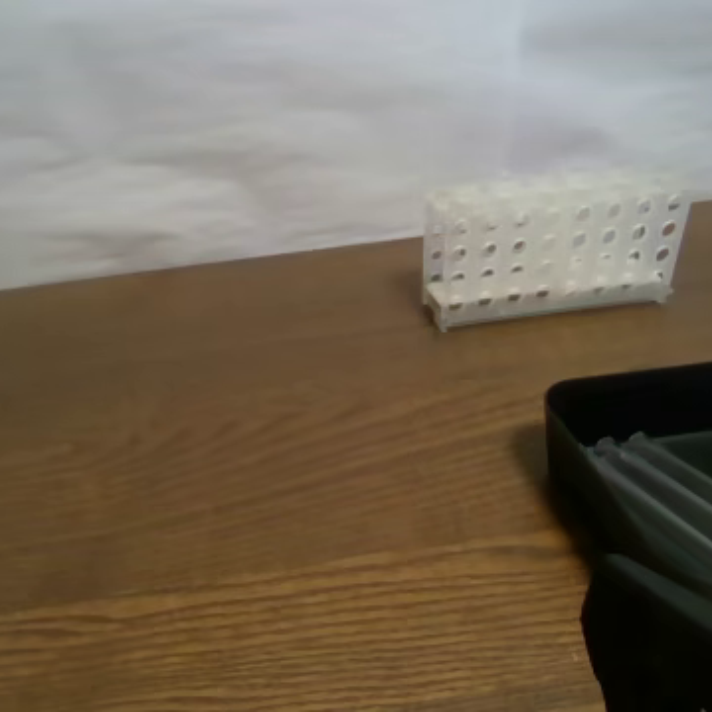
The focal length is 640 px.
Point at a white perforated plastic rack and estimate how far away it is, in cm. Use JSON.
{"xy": [546, 246], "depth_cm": 45.2}
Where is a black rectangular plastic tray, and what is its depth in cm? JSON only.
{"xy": [679, 404], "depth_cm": 34.4}
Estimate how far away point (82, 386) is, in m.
0.460
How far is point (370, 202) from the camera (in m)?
0.618
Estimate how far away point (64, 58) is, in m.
0.531
